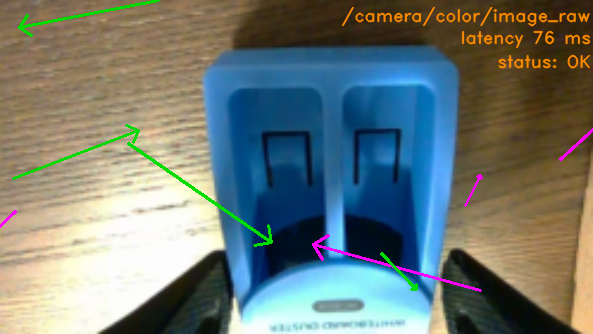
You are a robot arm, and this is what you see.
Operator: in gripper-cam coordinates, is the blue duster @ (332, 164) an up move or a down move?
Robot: Camera frame says up.
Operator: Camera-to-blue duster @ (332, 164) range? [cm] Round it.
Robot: 7 centimeters from the camera.
